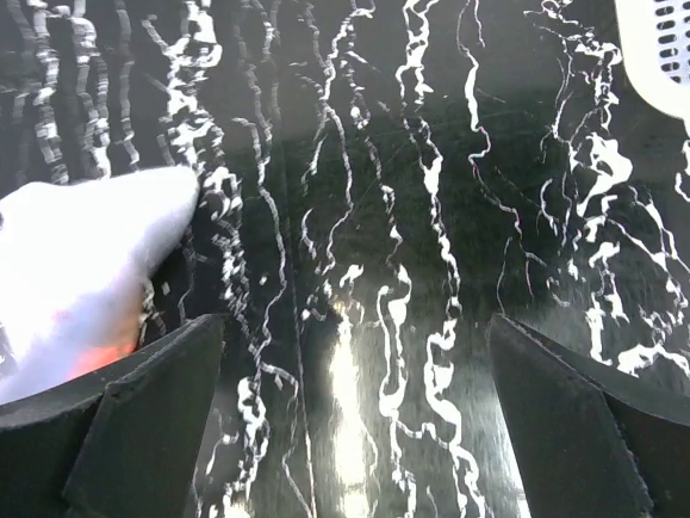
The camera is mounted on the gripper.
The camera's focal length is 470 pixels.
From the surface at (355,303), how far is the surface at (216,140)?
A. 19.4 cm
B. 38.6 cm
A
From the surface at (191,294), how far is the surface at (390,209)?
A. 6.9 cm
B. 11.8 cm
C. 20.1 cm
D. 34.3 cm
C
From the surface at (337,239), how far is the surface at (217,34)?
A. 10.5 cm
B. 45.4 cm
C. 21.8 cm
C
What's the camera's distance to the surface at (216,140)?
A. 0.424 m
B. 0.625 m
A
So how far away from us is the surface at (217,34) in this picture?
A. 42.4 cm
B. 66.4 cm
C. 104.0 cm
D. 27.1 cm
A
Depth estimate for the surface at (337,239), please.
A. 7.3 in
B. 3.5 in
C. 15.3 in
C
